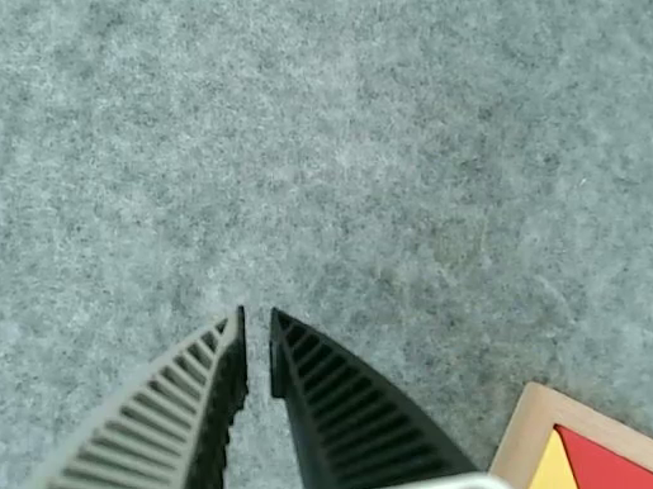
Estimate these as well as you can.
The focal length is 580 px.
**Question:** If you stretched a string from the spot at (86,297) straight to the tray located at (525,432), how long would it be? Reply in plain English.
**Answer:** The estimated distance from the tray located at (525,432) to the spot at (86,297) is 14.1 cm.

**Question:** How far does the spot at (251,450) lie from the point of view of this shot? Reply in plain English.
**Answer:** The estimated depth of the spot at (251,450) from the camera is 17.2 cm.

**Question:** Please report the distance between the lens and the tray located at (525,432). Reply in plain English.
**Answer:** The depth at the tray located at (525,432) is 18.5 cm.

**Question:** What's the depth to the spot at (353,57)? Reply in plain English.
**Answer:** The spot at (353,57) appears at a camera distance of 19.2 cm.

